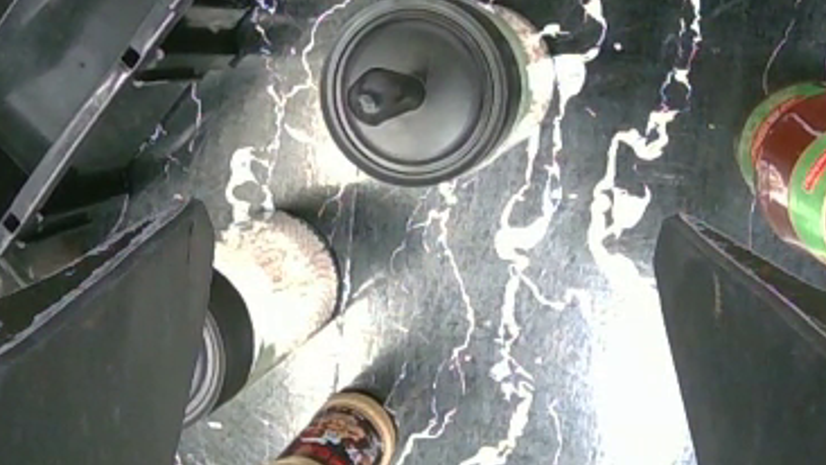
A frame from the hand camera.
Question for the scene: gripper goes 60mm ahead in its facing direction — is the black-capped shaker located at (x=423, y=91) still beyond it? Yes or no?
Yes.
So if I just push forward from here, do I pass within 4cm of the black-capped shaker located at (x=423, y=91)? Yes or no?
No.
